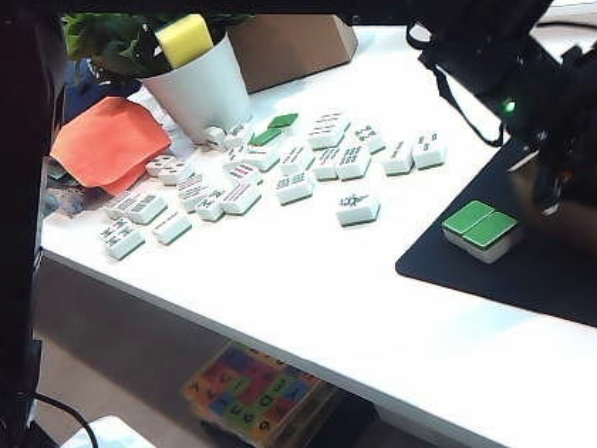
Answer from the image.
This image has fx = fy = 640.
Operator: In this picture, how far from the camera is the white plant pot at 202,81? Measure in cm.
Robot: 106.7
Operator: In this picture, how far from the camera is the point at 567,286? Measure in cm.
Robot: 50.8
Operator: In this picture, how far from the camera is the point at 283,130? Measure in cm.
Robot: 101.4
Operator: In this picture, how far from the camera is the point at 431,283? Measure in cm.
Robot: 58.5
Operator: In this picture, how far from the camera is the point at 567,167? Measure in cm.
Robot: 44.2
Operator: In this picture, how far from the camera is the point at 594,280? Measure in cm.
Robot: 49.9
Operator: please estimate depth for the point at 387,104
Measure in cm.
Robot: 94.3
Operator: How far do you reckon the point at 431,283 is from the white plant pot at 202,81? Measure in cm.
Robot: 62.0
